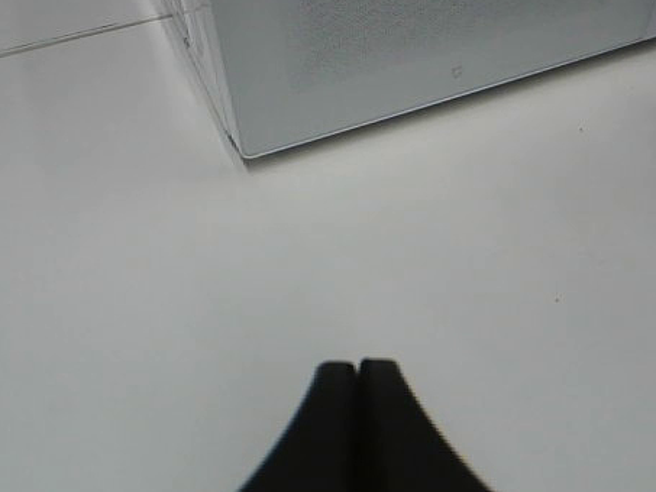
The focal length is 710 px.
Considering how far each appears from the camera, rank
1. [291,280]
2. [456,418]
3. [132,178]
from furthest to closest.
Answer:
[132,178] > [291,280] > [456,418]

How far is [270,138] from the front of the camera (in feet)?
1.617

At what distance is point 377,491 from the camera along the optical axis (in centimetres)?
8.7

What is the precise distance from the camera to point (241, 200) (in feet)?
1.648

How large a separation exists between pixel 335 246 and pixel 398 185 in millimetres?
70

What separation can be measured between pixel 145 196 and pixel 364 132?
16.7 cm

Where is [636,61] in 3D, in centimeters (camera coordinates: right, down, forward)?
(25.3, -15.1, 57.7)

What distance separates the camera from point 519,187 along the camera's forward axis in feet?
1.612

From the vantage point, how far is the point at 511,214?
1.557 ft

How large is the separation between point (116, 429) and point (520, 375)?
8.75 inches

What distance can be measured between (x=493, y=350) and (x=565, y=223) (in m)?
0.113

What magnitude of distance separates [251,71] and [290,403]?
20.5cm

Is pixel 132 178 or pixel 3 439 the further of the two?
pixel 132 178

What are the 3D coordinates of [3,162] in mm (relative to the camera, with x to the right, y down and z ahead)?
(-241, -62, 544)

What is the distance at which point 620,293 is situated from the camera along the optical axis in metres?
0.428

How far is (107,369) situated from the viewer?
0.419 m

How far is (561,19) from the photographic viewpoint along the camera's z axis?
0.517 meters

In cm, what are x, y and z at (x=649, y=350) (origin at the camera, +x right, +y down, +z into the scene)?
(18.1, 5.9, 40.1)

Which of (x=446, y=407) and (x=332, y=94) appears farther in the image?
(x=332, y=94)

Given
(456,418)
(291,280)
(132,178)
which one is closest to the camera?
(456,418)

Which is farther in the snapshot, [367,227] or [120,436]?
[367,227]

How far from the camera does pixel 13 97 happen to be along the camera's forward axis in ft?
1.955

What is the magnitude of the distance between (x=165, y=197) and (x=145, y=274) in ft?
0.228
